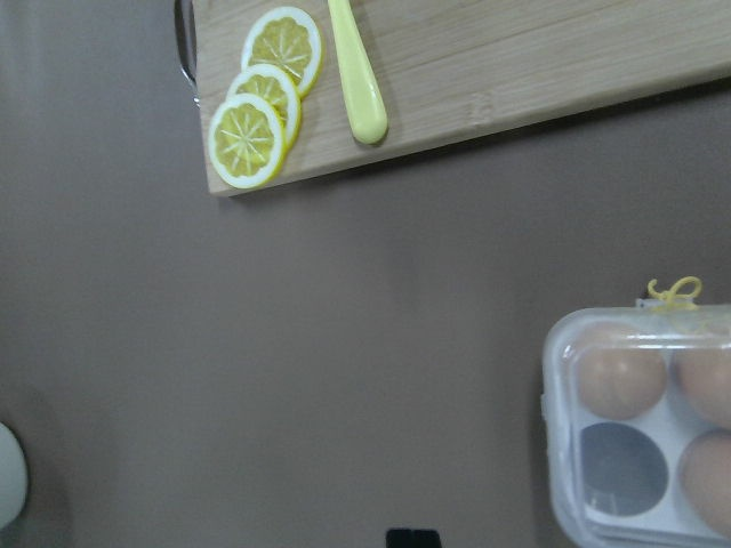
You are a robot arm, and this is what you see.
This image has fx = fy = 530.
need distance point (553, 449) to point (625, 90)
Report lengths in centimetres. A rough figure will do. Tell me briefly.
As the crow flies, point (553, 449) to point (625, 90) is 17 cm.
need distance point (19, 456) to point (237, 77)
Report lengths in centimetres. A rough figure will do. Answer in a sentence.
The direct distance between point (19, 456) and point (237, 77) works out to 40 cm.
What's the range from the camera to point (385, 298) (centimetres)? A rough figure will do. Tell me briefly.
The distance between the lens and point (385, 298) is 32 cm.
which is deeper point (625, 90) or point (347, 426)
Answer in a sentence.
Of point (625, 90) and point (347, 426), the camera is farther from point (347, 426).
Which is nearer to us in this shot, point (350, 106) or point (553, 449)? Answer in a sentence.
When point (350, 106) and point (553, 449) are compared by distance to the camera, the closer is point (553, 449).
